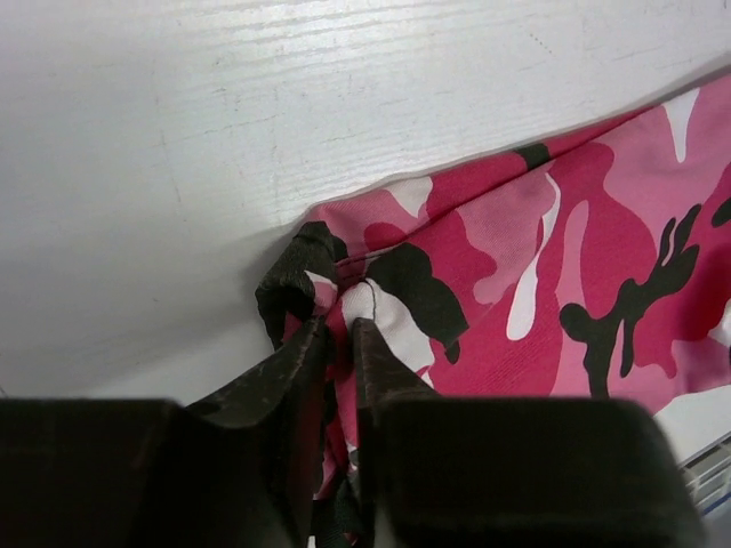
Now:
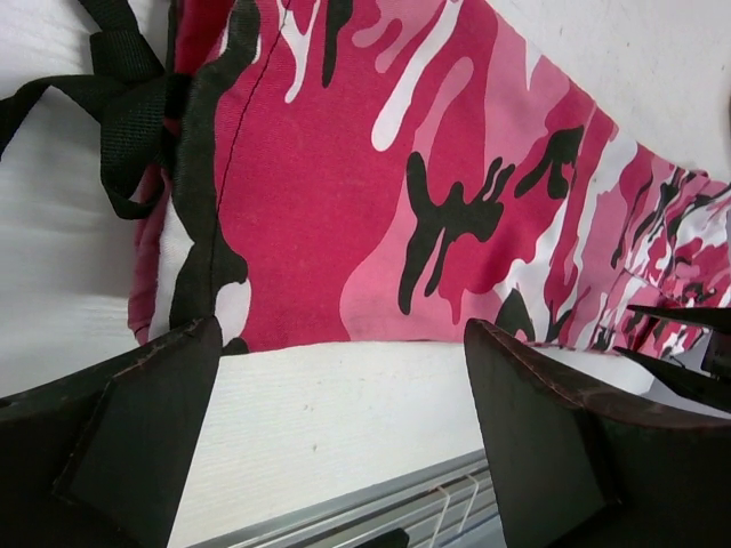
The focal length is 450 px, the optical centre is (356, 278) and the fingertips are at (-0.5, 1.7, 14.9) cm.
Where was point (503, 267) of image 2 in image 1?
[722, 291]
